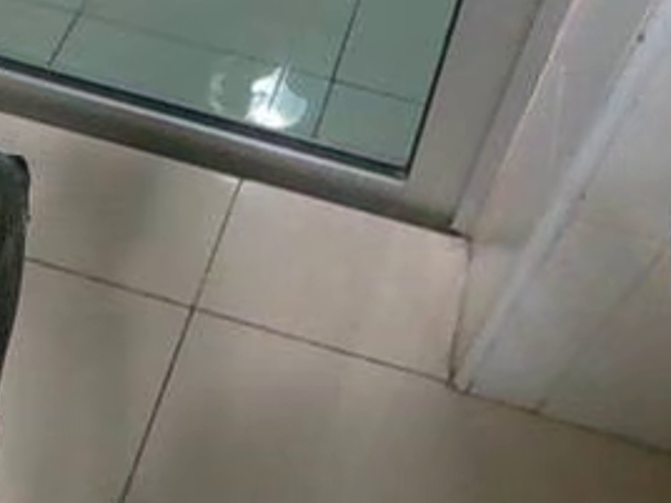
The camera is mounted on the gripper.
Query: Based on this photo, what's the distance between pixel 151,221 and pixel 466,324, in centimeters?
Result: Just about 29.6 cm.
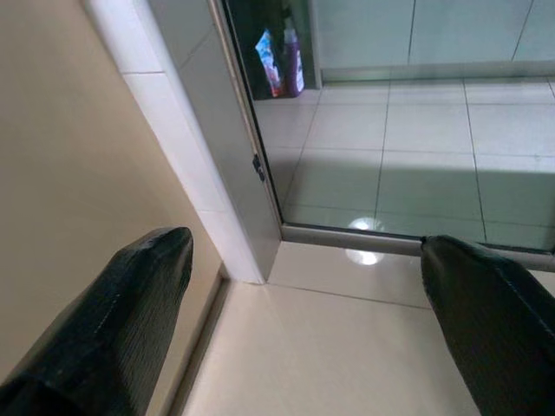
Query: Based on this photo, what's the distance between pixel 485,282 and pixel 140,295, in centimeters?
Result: Just about 6.9 cm.
